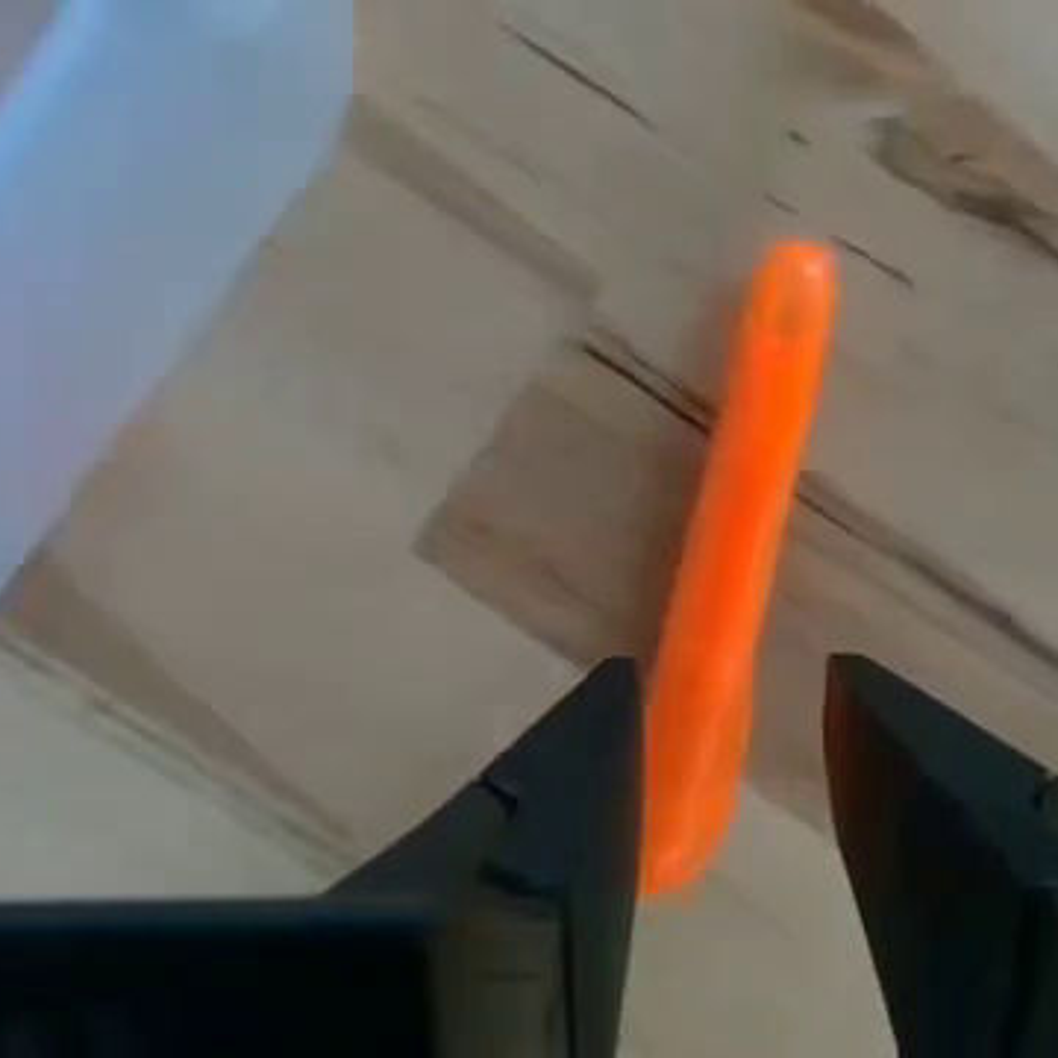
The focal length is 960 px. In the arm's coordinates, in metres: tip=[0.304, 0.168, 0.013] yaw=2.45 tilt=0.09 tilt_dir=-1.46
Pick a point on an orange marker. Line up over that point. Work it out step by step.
Orange marker: at (730, 574)
Spot straight below the gripper: (737, 647)
Offset right in the image ≈ -0.002 m
Offset up in the image ≈ 0.010 m
Image right, in the arm's axes = (cos(yaw), sin(yaw)) = (cos(2.45), sin(2.45)) = (-0.770, 0.638)
Image up, in the arm's axes = (-sin(yaw), cos(yaw)) = (-0.638, -0.770)
Move = offset right × image right + offset up × image up = -0.002 × (-0.770, 0.638) + 0.010 × (-0.638, -0.770) = (-0.005, -0.009) m
Target = tip + move = (0.304, 0.168) + (-0.005, -0.009) = (0.299, 0.159) m
Length of the move = √((-0.005)² + (-0.009)²) = 0.010 m
Lined up before moving (within 0.02 m)? 0.010 < 0.02, so yes
